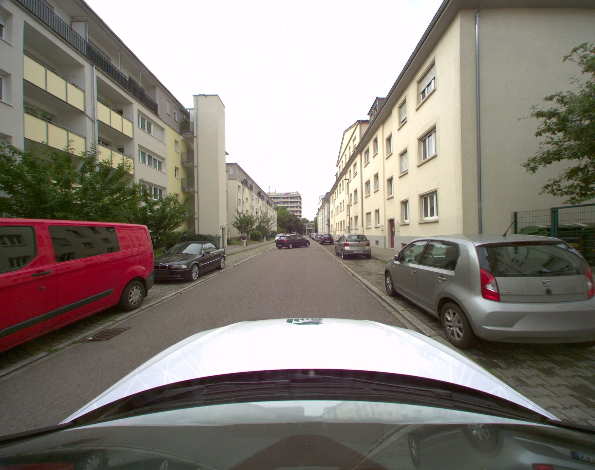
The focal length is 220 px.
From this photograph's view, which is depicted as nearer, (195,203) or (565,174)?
(565,174)

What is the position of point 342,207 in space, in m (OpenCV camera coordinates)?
(6.46, -4.00, 34.93)

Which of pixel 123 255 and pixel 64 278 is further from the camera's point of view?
pixel 123 255

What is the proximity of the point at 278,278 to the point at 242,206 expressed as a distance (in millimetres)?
41729

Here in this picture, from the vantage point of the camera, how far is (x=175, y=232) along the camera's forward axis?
14.5 metres

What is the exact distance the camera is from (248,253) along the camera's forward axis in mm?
18635

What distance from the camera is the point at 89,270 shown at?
389cm

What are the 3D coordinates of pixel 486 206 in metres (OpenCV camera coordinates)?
(7.33, -1.06, 8.85)

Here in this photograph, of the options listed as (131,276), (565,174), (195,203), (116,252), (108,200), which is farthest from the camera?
(195,203)

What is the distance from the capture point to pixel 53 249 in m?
3.35

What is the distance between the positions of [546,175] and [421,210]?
470cm

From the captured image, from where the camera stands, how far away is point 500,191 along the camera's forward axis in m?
8.82

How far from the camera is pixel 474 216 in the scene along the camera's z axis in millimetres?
8846

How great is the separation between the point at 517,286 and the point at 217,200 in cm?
2428

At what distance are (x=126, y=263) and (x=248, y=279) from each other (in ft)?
11.9

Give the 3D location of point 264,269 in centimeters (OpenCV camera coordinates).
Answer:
(-161, 155, 973)

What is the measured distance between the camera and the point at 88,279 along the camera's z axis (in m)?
3.84

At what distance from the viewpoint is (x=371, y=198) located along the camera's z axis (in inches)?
814

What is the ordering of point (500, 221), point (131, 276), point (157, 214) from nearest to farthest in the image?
point (131, 276)
point (500, 221)
point (157, 214)

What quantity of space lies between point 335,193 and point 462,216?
3663cm

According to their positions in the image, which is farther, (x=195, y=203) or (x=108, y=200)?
(x=195, y=203)

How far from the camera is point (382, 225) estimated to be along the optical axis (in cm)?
1789

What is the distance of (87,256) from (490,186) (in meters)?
12.5
